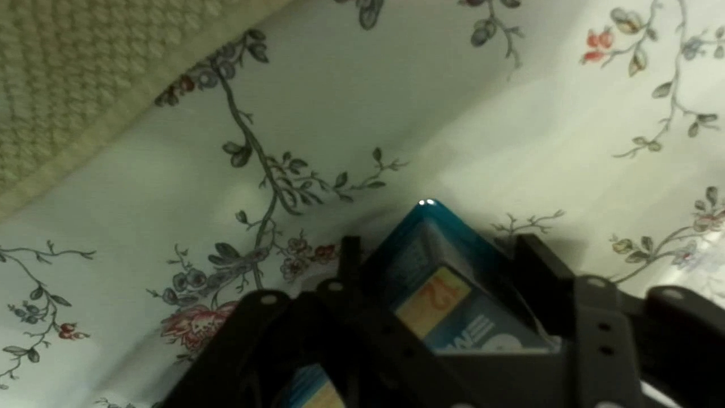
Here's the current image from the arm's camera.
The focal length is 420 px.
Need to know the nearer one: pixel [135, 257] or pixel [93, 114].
Pixel [93, 114]

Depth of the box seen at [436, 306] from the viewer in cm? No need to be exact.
13 cm

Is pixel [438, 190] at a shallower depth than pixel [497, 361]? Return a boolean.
False

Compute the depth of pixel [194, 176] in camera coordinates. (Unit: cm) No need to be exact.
13 cm

